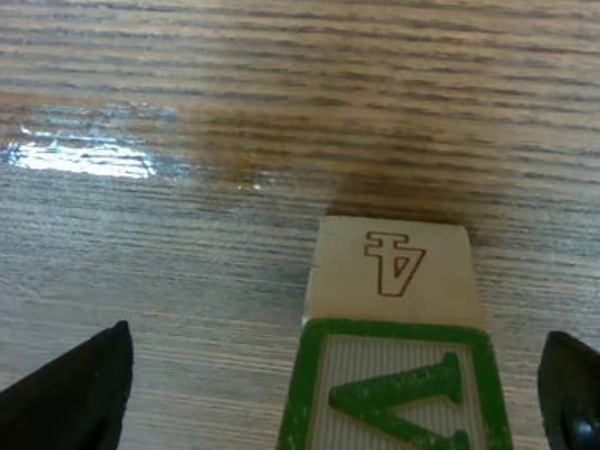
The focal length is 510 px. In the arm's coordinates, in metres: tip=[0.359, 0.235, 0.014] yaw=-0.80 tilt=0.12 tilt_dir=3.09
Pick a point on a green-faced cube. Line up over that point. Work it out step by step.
Green-faced cube: at (396, 397)
Where the gripper would land: (345, 267)
Gap right in the image ≈ 0.010 m
Gap up in the image ≈ 0.015 m, ignoring height (the point only appears below the landing spot because of the viewpoint)
Image right, in the arm's axes = (cos(yaw), sin(yaw)) = (cos(-0.80), sin(-0.80)) = (0.697, -0.717)
Image up, in the arm's axes = (-sin(yaw), cos(yaw)) = (0.717, 0.697)
Move = gap right * image right + gap up * image up = 0.010 * (0.697, -0.717) + 0.015 * (0.717, 0.697) = (0.018, 0.003) m
Goal = tip + move = (0.359, 0.235) + (0.018, 0.003) = (0.377, 0.238) m
Distance to move = sqrt(0.018^2 + 0.003^2) = 0.018 m
Already lined up (within 0.02 m)? 0.018 < 0.02, so yes
